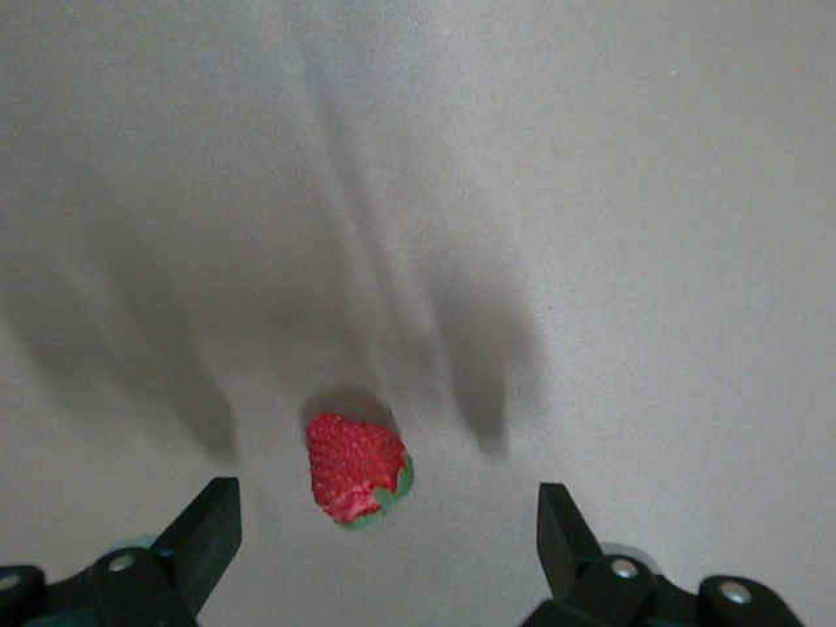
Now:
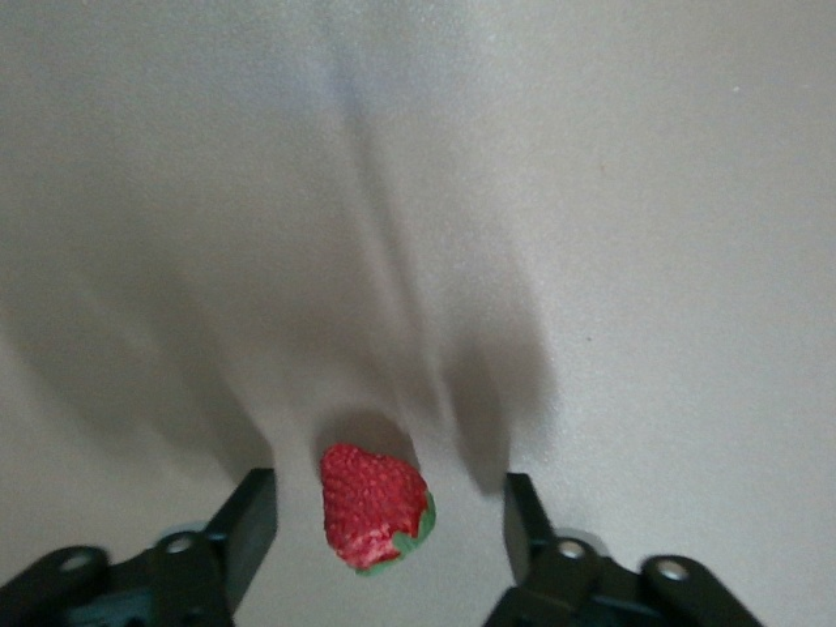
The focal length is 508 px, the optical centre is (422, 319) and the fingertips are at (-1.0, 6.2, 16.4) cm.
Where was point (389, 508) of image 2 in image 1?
[369, 467]
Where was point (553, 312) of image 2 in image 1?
[516, 285]
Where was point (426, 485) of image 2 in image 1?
[404, 446]
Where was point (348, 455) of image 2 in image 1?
[331, 422]
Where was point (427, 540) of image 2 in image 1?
[407, 495]
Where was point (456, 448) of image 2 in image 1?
[435, 416]
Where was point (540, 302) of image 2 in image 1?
[504, 275]
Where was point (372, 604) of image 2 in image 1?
[361, 561]
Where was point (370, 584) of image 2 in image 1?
[357, 543]
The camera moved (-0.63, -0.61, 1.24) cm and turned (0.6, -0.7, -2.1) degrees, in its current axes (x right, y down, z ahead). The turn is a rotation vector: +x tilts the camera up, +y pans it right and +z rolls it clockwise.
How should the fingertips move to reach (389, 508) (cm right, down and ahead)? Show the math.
Same point in image 1: (369, 467)
Lens distortion: small
Without the rotation = (369, 467) rotated by (-0.6, 0.7, 2.1) degrees = (370, 471)
Shift in y = 471 - 508 = -37 px
Pixels from centre = 471 - 319 = 152 px
Depth = (focal length * move down - pixels from centre * move ahead) / shift = (508 * (-0.61) - 152 * 1.24) / (-37) = (-309.88 - 188.48) / (-37) = -498.36 / (-37) = 13.5 cm
Right of the camera = (x - centre x) * depth / focal length = (389 - 422) * 13.5 / 508 = -0.9 cm
Down from the camera = (y - centre y) * depth / focal length = (508 - 319) * 13.5 / 508 = 5.0 cm
From the fingertips = (right, down, depth) - fingertips = (-0.9, 5.0, 13.5) - (-1.0, 6.2, 16.4) = (0.1, -1.2, -2.9) cm
Between the fingers? maybe
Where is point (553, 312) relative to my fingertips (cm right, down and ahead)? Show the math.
Same point in image 1: (516, 285)
Lens distortion: small
Without the rotation = (516, 285) rotated by (-0.6, 0.7, 2.1) degrees = (523, 294)
Shift in x = 523 - 553 = -30 px
Pixels from centre = 523 - 422 = 101 px
Depth = (focal length * move right - pixels from centre * move ahead) / shift = (508 * (-0.63) - 101 * 1.24) / (-30) = (-320.04 - 125.24) / (-30) = -445.28 / (-30) = 14.8 cm
Right of the camera = (x - centre x) * depth / focal length = (553 - 422) * 14.8 / 508 = 3.8 cm
Down from the camera = (y - centre y) * depth / focal length = (312 - 319) * 14.8 / 508 = -0.2 cm
From the fingertips = (right, down, depth) - fingertips = (3.8, -0.2, 14.8) - (-1.0, 6.2, 16.4) = (4.8, -6.4, -1.6) cm
Between the fingers? no
